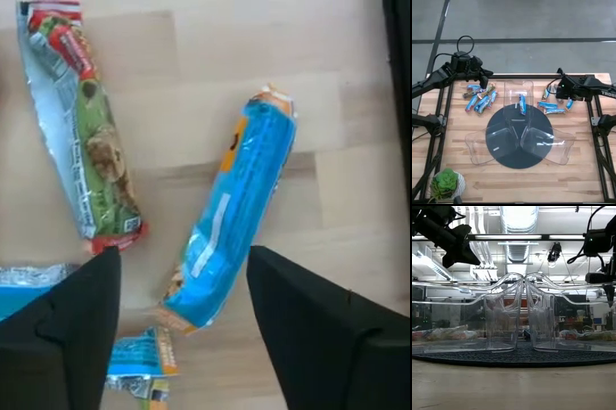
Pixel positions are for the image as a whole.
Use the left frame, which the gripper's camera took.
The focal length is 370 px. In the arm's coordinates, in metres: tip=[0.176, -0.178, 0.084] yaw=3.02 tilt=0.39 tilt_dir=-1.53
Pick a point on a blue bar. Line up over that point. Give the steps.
Blue bar: pixel (234, 222)
Spot straight below the gripper: (188, 244)
Gap right in the picture ≈ 0.022 m
Gap up in the picture ≈ 0.011 m
Picture right, in the arm's axes = (cos(yaw), sin(yaw)) = (cos(3.02), sin(3.02)) = (-0.993, 0.121)
Picture up, in the arm's axes = (-sin(yaw), cos(yaw)) = (-0.121, -0.993)
Move = gap right × picture right + gap up × picture up = 0.022 × (-0.993, 0.121) + 0.011 × (-0.121, -0.993) = (-0.023, -0.008) m
Goal = tip + move = (0.176, -0.178) + (-0.023, -0.008) = (0.153, -0.186) m
Length of the move = √((-0.023)² + (-0.008)²) = 0.024 m
Lined up to begin with (within 0.02 m)? 0.024 ≥ 0.02, so no
